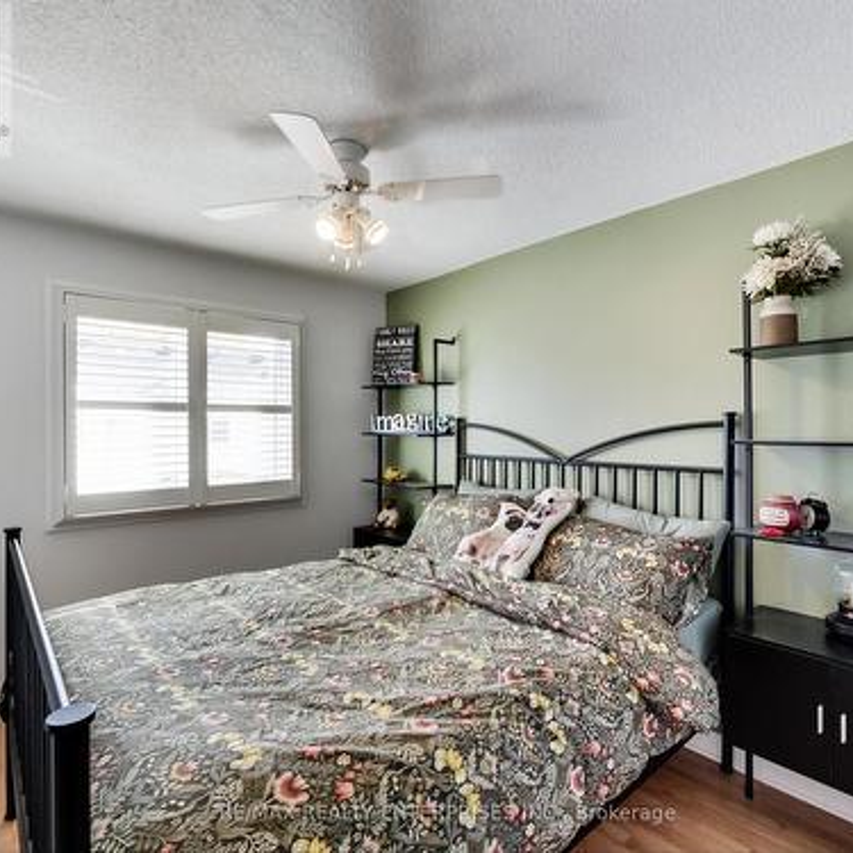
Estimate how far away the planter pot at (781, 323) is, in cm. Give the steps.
Endpoints: (778, 295), (778, 345)
Real size ≈ 19.7 cm
Size in pixels = 345 − 295 = 50 px
Focal length ≈ 550 px
Depth = focal length × real size ÷ size in pixels = 550 × 19.7 ÷ 50 = 216.7 cm
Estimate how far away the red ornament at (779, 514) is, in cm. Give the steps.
Endpoints: (757, 514), (802, 514)
Real size ≈ 17.1 cm
Size in pixels = 802 − 757 = 45 px
Depth = focal length × real size ÷ size in pixels = 550 × 17.1 ÷ 45 = 209.0 cm
